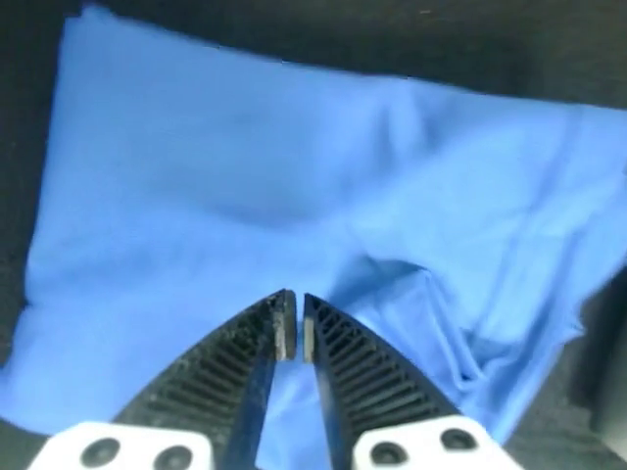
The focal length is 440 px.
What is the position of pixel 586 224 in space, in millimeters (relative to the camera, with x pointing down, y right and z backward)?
(-4, 97, -165)

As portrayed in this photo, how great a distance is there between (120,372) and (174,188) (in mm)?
72

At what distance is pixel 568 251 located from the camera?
167 mm

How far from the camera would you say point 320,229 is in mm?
162

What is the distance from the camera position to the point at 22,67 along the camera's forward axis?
160mm

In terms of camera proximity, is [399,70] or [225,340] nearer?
[225,340]

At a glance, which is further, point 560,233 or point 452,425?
point 560,233

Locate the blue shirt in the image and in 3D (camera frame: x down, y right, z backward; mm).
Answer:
(246, 187), at (-18, -30, -163)

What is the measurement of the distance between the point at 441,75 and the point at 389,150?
31 mm

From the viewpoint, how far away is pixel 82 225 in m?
0.16

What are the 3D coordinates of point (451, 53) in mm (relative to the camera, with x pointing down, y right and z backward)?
(-63, 43, -154)

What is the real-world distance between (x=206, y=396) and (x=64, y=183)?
113mm

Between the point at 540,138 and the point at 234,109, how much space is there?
0.11 metres

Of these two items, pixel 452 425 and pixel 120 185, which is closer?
pixel 452 425

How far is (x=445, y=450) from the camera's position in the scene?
7.5 cm

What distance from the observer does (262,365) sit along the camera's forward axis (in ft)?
0.35

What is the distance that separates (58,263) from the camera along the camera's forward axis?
159 mm

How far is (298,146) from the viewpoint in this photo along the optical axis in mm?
160
